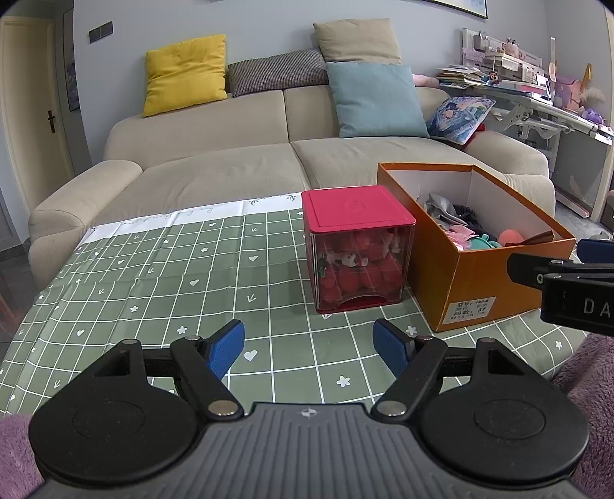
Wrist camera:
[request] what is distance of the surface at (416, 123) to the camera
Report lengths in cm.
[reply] Somewhere near 112.3 cm.
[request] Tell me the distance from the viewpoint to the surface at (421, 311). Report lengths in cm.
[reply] Approximately 32.9 cm.
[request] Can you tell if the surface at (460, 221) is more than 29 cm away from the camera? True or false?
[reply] true
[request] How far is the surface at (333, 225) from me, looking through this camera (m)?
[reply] Maybe 0.288 m.
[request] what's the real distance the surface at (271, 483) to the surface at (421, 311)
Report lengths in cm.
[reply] It comes to 32.6 cm.
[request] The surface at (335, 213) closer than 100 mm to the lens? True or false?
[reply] false
